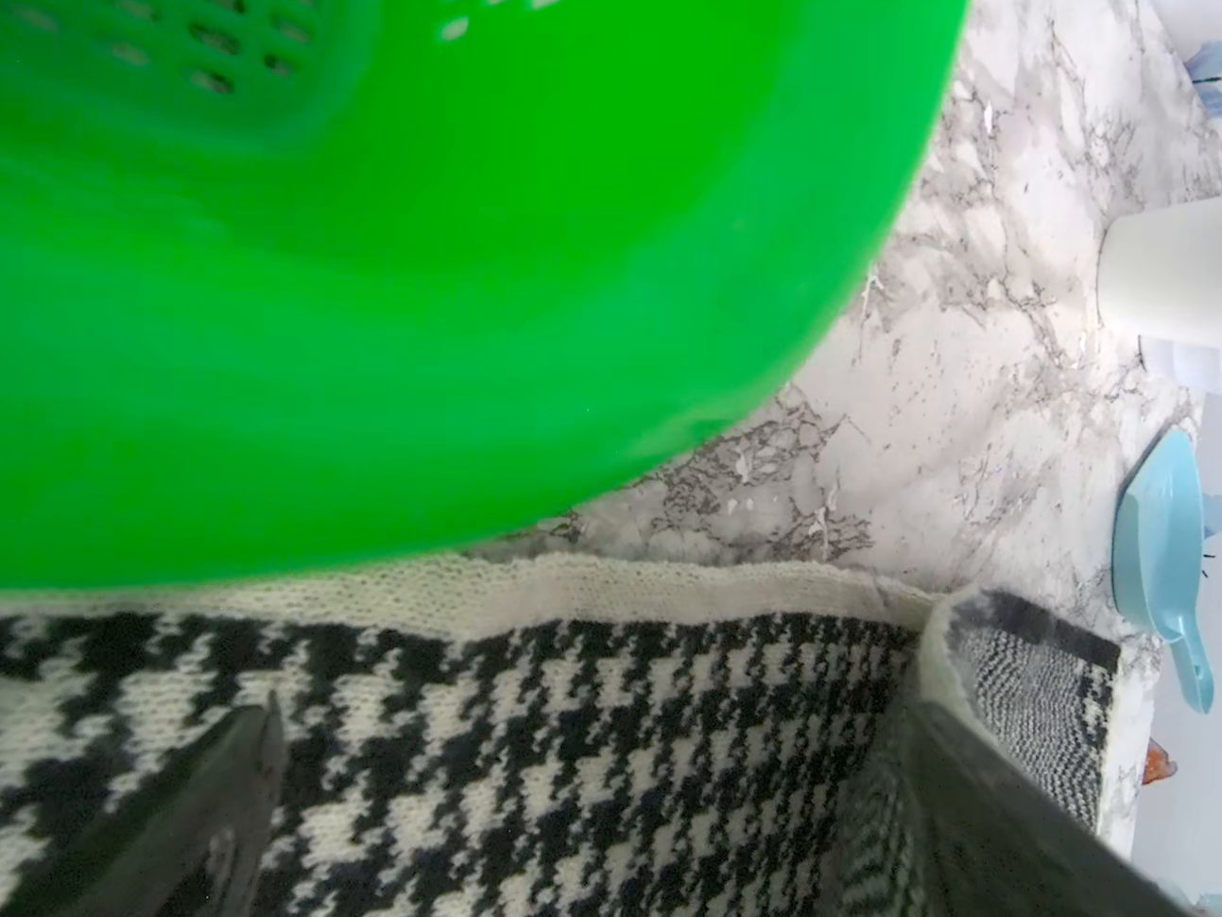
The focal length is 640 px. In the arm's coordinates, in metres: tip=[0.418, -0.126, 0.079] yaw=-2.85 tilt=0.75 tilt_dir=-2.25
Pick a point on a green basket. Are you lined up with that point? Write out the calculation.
Green basket: pixel (173, 77)
Where the gripper would land if it went straight down: (414, 594)
Offset right in the image ≈ -0.042 m
Offset up in the image ≈ 0.095 m
Image right, in the arm's axes = (cos(yaw), sin(yaw)) = (cos(-2.85), sin(-2.85)) = (-0.958, -0.287)
Image up, in the arm's axes = (-sin(yaw), cos(yaw)) = (0.287, -0.958)
Move = offset right × image right + offset up × image up = -0.042 × (-0.958, -0.287) + 0.095 × (0.287, -0.958) = (0.068, -0.079) m
New position = tip + move = (0.418, -0.126) + (0.068, -0.079) = (0.486, -0.205) m
Length of the move = √(0.068² + (-0.079)²) = 0.104 m
Lined up (within 0.02 m)? 0.104 ≥ 0.02, so no
